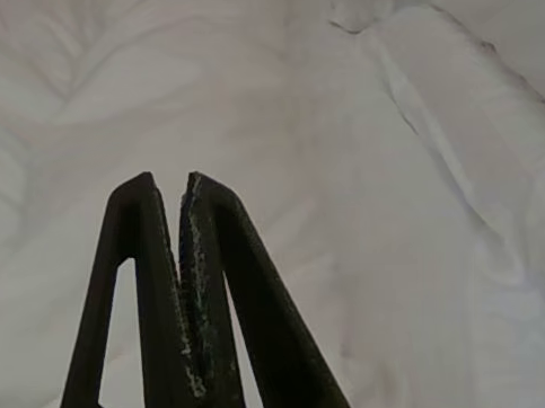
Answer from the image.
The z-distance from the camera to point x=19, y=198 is 25.1 in.
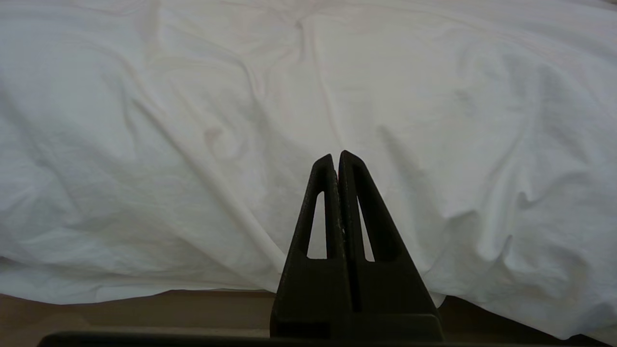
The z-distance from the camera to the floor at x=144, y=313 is 27.0 in.
